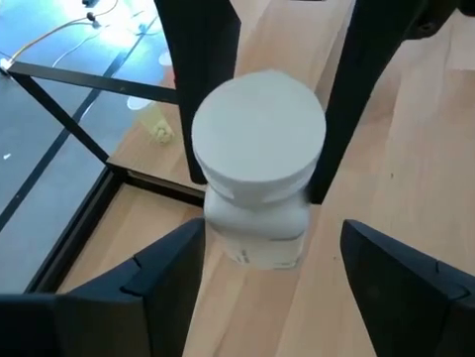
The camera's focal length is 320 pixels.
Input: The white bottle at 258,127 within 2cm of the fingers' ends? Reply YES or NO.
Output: NO
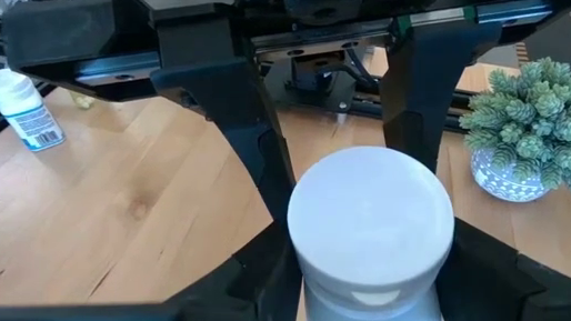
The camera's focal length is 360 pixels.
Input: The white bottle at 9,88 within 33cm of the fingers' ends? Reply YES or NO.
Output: NO
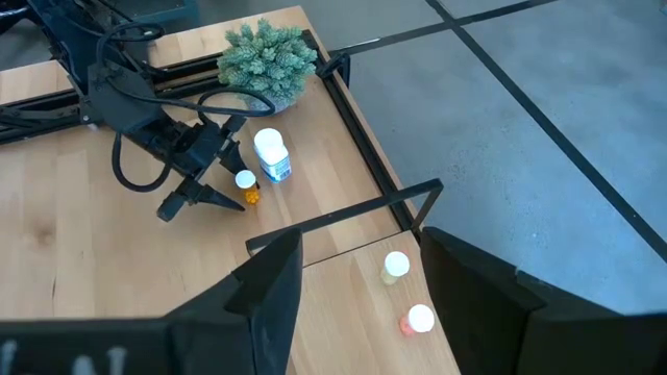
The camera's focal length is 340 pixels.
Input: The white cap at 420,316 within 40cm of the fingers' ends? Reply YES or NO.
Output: YES
